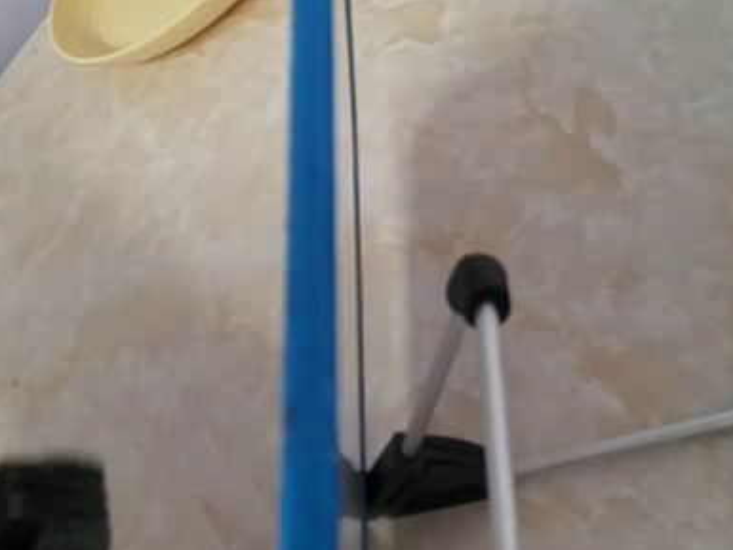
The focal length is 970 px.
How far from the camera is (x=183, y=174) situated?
1.547 ft

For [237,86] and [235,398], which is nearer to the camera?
[235,398]

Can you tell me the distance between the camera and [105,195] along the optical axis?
504 mm

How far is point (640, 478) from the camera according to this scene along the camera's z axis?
0.910 ft

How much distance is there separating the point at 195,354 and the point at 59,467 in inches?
7.91

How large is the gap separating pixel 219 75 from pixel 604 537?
0.32 metres

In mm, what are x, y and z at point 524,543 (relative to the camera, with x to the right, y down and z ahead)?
(49, 81, 288)

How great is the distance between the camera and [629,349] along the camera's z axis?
299 millimetres

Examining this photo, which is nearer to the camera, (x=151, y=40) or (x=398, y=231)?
(x=398, y=231)

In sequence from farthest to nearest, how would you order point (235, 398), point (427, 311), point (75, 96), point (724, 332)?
point (75, 96), point (235, 398), point (427, 311), point (724, 332)

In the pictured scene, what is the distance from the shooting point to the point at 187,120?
1.615 ft

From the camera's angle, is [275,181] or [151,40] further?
[151,40]

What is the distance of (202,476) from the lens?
1.221ft

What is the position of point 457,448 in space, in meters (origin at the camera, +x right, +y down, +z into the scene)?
(0.029, 0.054, 0.300)

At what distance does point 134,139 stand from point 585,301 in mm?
289

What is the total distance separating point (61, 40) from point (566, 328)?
38.5 centimetres

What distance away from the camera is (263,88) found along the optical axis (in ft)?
1.54

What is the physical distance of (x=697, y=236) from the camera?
304mm

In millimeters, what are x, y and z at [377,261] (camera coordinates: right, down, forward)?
(4, -5, 375)

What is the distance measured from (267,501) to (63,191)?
0.859 feet

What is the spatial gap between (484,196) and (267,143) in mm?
128

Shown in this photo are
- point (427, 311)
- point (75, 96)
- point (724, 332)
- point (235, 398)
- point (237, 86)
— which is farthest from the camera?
point (75, 96)

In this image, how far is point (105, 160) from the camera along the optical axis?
0.52 meters
